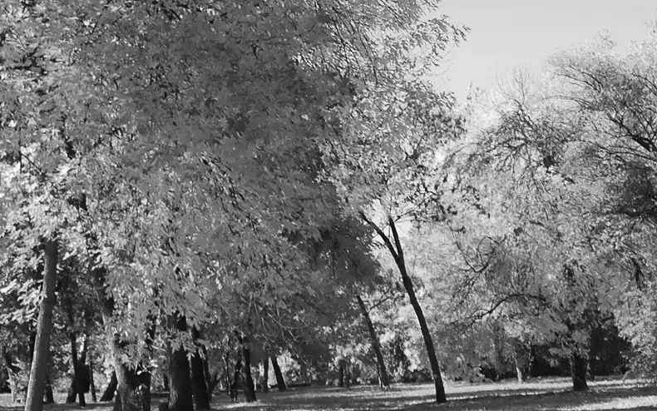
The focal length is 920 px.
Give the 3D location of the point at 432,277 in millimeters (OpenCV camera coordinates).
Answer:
(5974, 4051, 53646)

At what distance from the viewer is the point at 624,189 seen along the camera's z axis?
113 feet

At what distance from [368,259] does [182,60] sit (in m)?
32.0

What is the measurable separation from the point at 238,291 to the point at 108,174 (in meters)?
8.23

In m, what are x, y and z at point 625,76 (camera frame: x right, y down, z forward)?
(10.84, -4.75, 33.57)

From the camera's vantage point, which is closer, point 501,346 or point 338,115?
point 338,115

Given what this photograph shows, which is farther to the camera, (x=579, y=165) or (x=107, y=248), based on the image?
(x=579, y=165)

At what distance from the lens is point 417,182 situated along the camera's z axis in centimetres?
3572

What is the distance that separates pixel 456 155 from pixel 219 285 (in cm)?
2333

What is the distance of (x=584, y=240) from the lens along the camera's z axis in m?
34.9

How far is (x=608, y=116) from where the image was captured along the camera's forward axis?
3431 centimetres

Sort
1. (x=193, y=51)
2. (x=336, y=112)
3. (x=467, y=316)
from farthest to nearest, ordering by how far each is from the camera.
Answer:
(x=467, y=316) > (x=336, y=112) > (x=193, y=51)

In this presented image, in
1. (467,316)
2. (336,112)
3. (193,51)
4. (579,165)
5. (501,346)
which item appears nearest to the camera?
(193,51)

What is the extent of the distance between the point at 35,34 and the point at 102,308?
12.9 metres

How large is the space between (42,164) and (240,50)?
3.28 m

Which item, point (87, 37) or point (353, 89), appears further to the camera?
point (353, 89)

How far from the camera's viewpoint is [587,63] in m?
34.9

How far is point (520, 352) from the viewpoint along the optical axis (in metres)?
67.9

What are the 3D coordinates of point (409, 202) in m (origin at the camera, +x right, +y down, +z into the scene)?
(3.76, -0.19, 43.13)

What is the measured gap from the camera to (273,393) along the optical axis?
2931 inches

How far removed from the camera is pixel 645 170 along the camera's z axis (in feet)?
112

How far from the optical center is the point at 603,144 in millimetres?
34529

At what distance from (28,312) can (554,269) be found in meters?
21.1
